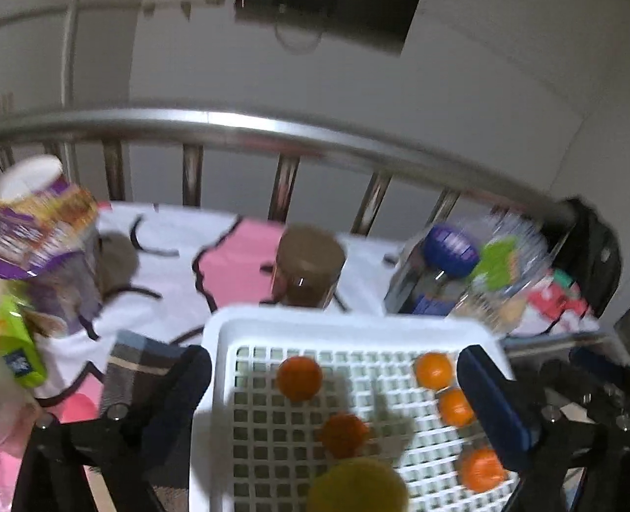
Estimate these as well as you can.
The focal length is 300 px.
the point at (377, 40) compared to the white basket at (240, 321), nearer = the white basket at (240, 321)
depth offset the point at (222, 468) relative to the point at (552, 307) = -27.9cm
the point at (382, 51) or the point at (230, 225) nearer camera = the point at (230, 225)
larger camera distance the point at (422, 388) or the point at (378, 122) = the point at (378, 122)
